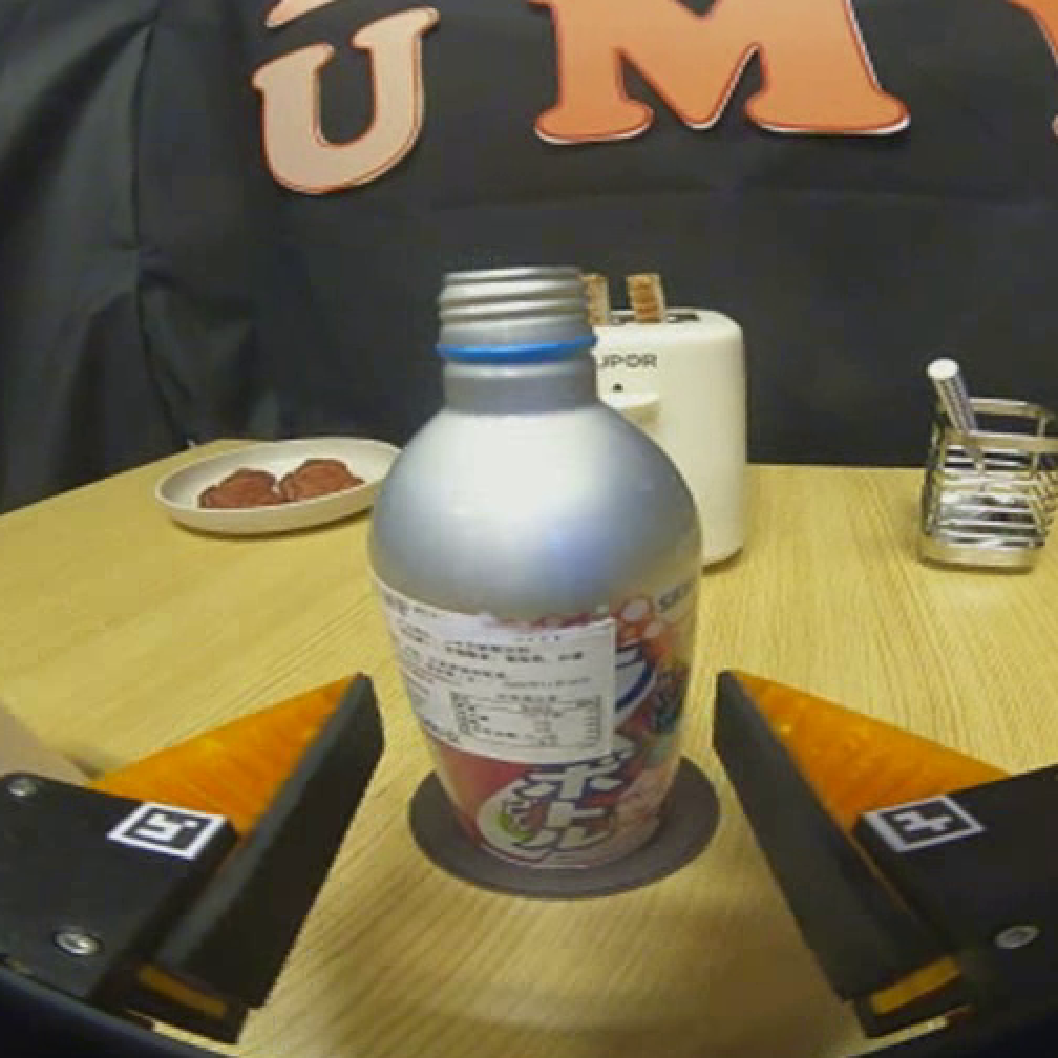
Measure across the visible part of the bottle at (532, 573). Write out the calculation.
Real size ~ 7.1 cm
Endpoints: (374, 573), (702, 573)
Size in the image = 702 - 374 = 328 px
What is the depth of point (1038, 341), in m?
0.566
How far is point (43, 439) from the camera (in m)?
0.725
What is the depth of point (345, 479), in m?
0.583
